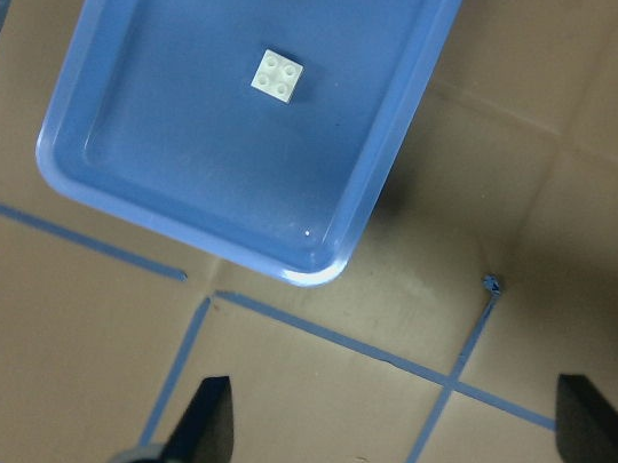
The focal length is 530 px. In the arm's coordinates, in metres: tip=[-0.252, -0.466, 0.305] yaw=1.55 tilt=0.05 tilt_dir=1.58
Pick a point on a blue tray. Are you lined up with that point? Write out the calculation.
Blue tray: pixel (160, 137)
Spot straight below the gripper: (356, 223)
Offset right in the image ≈ -0.163 m
Offset up in the image ≈ 0.075 m
Image right, in the arm's axes = (cos(yaw), sin(yaw)) = (cos(1.55), sin(1.55)) = (0.021, 1.000)
Image up, in the arm's axes = (-sin(yaw), cos(yaw)) = (-1.000, 0.021)
Move = offset right × image right + offset up × image up = -0.163 × (0.021, 1.000) + 0.075 × (-1.000, 0.021) = (-0.078, -0.161) m
Target = tip + move = (-0.252, -0.466) + (-0.078, -0.161) = (-0.330, -0.627) m
Distance to move = √((-0.078)² + (-0.161)²) = 0.179 m
Lined up (within 0.02 m)? 0.179 ≥ 0.02, so no
